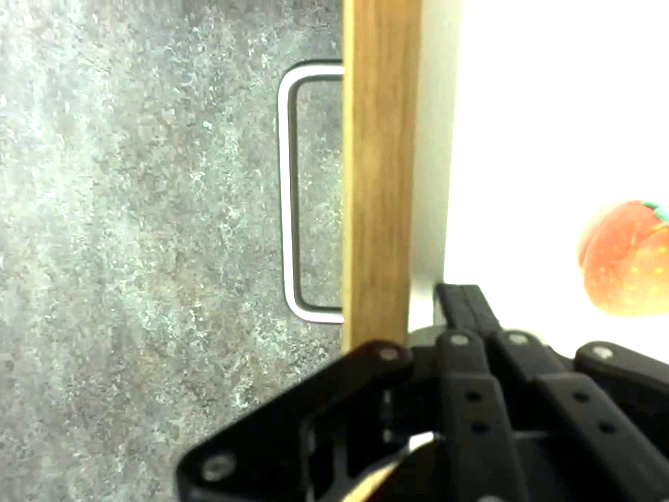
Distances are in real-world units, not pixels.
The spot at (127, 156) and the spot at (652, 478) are 107.1cm apart.
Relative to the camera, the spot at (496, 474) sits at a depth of 7.4cm.
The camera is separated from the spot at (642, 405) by 10.6cm.
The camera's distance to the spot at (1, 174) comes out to 105.0cm.
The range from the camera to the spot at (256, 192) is 102.1cm.
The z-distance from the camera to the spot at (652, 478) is 7.2cm.
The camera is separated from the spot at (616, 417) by 8.9cm.
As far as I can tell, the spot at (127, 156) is 102.0cm from the camera.
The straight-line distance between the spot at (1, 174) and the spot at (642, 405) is 120.4cm.
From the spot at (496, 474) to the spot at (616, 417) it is 3.0cm.
